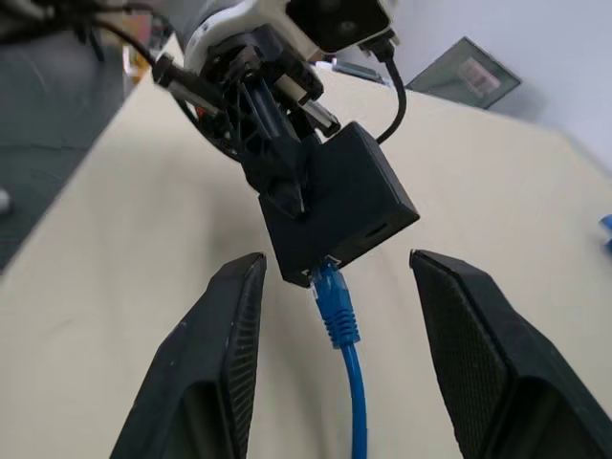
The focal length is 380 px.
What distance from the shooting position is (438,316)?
0.084 metres

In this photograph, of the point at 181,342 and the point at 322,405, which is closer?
the point at 181,342

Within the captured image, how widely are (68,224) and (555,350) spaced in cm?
28.6

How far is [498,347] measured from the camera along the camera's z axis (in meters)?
0.062

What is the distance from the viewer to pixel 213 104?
0.574 feet

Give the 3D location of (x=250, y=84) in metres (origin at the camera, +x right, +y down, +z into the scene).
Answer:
(-0.022, -0.064, 0.166)

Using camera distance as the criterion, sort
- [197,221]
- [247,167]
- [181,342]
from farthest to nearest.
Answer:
[197,221], [247,167], [181,342]

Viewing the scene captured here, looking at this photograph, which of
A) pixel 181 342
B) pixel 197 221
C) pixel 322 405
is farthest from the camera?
pixel 197 221

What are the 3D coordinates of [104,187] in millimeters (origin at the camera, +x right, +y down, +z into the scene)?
(-155, -33, 296)

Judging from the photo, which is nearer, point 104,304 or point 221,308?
point 221,308

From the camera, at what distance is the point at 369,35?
0.609 feet

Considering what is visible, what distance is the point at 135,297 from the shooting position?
23.3 cm

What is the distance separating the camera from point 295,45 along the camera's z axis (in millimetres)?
185

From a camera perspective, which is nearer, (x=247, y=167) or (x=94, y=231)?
(x=247, y=167)

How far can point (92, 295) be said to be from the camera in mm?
227

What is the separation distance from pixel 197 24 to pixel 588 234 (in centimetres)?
50.7

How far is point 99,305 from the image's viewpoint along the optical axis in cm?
22.3

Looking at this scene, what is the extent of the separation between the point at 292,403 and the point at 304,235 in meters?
0.112

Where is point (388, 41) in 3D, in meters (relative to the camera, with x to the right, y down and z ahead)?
(0.046, -0.098, 0.196)

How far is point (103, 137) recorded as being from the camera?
0.341 metres

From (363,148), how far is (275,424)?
0.153 meters

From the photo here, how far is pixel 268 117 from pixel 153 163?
0.211m
